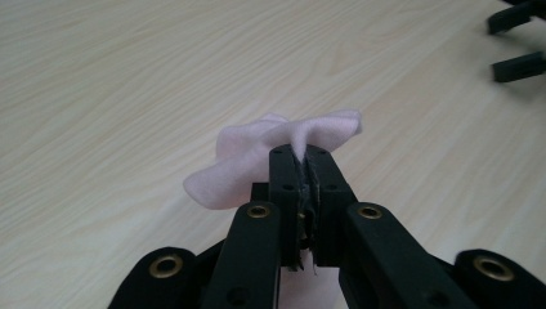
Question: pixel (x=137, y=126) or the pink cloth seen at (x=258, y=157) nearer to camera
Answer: pink cloth seen at (x=258, y=157)

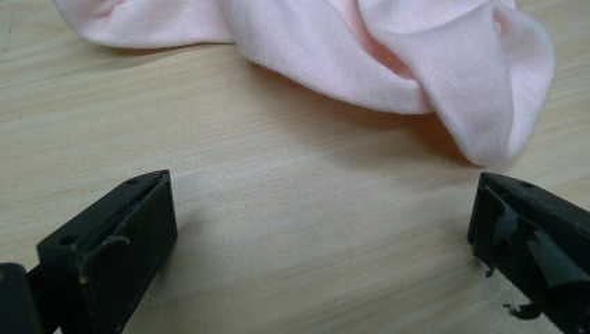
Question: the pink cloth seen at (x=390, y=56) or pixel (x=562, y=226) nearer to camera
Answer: pixel (x=562, y=226)

